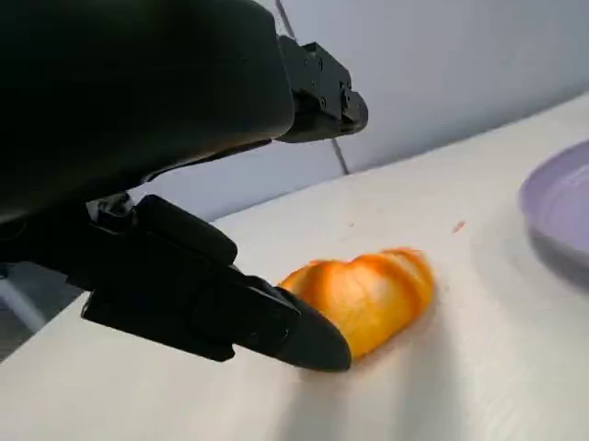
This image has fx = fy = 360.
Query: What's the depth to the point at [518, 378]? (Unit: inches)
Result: 6.8 inches
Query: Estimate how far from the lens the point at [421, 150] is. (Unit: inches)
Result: 20.2 inches
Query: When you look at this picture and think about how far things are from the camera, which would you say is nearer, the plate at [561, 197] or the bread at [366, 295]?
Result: The bread
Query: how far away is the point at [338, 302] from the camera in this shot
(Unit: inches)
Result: 8.1 inches
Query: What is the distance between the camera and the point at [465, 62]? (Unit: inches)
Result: 17.8 inches
